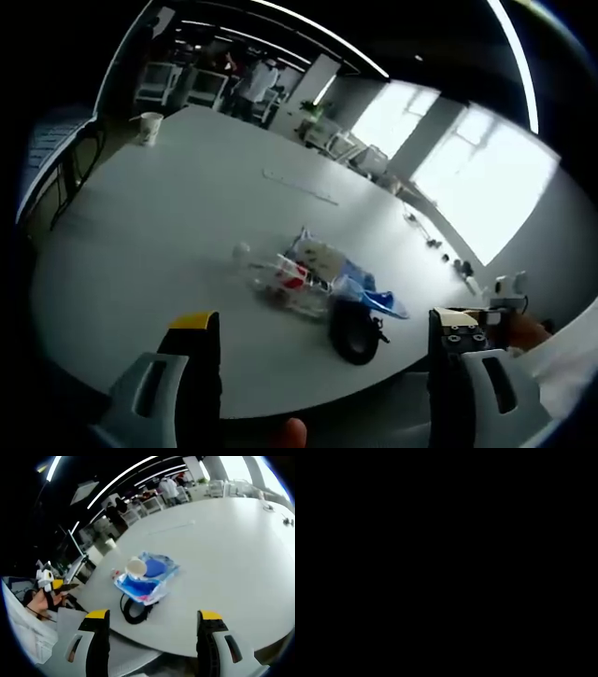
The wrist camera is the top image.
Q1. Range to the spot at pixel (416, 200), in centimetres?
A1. 252.3 cm

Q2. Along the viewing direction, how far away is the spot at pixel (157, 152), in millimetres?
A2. 361 mm

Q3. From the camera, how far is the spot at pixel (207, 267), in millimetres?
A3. 264 mm

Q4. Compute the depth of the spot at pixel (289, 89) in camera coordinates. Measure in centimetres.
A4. 450.3 cm

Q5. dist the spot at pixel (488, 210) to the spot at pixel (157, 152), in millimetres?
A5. 2846 mm

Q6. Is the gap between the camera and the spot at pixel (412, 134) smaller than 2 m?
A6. nope

